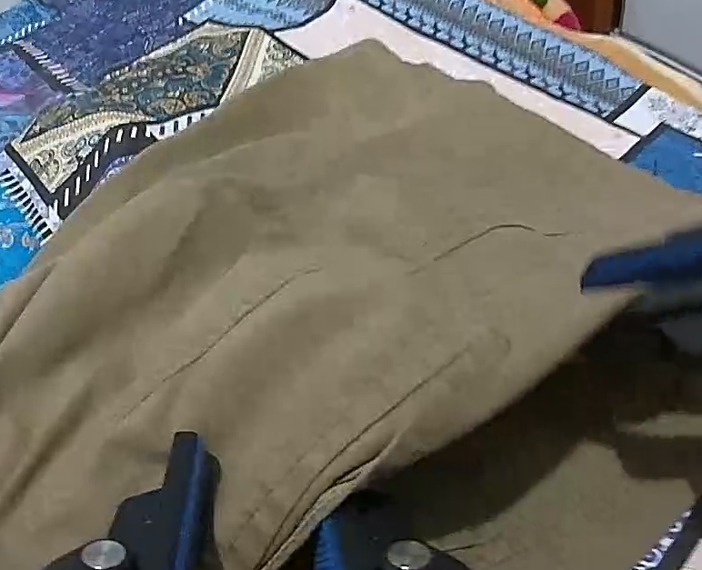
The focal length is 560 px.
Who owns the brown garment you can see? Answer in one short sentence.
I can't tell from the photo who owns it.
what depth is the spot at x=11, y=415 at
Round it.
Approximately 0.15 metres
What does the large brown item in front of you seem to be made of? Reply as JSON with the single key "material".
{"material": "fabric"}
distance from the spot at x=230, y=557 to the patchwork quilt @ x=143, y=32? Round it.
Approximately 0.54 metres
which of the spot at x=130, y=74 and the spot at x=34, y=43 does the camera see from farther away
The spot at x=34, y=43
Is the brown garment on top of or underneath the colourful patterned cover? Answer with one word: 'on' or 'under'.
On
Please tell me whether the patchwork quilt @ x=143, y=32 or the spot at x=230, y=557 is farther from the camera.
The patchwork quilt @ x=143, y=32
